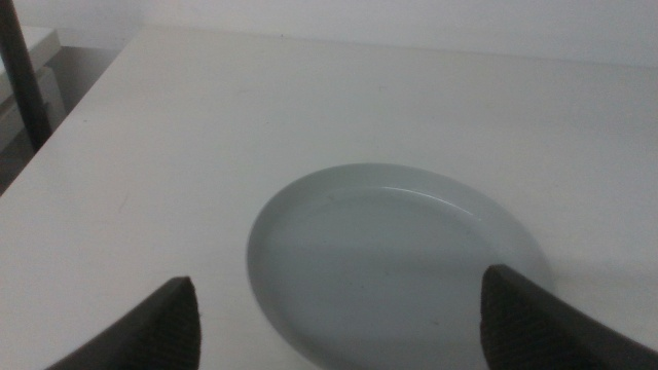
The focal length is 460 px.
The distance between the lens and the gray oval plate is 29.2 centimeters.
